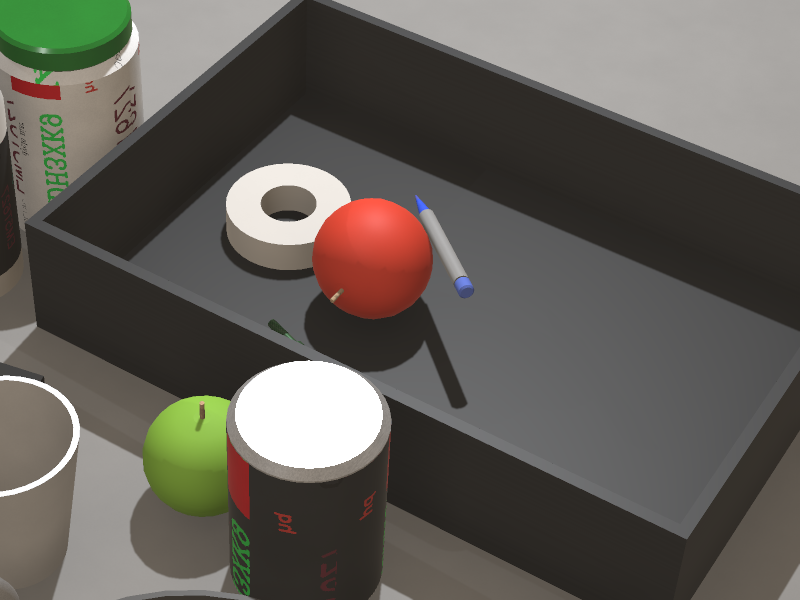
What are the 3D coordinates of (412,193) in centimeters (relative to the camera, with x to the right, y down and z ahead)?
(0.7, -6.3, 114.2)

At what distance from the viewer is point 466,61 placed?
3.671ft

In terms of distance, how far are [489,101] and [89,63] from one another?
0.798ft

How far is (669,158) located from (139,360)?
31.5 cm

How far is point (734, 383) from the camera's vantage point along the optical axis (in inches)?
40.89

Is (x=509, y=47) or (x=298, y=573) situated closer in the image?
(x=298, y=573)

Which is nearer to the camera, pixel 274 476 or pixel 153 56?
pixel 274 476

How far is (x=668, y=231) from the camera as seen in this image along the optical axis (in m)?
1.11

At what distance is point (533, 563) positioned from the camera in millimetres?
936

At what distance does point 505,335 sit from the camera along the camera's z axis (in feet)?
3.47

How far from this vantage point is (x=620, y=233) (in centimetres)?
112.4

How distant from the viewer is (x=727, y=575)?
946mm

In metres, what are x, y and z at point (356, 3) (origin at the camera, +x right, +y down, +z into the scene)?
(-0.029, -0.198, 1.287)

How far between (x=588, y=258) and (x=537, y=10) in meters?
0.25

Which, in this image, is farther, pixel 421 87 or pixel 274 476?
pixel 421 87

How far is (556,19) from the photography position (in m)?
1.28

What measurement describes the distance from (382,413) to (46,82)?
28.6cm
